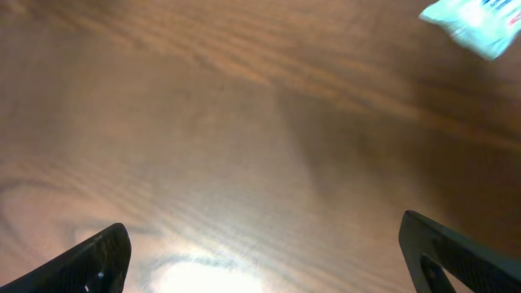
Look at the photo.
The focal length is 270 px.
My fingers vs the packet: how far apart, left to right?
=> right: 7.6 inches
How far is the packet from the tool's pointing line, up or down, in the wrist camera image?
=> up: 2.9 inches
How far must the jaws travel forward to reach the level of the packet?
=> 7.2 inches
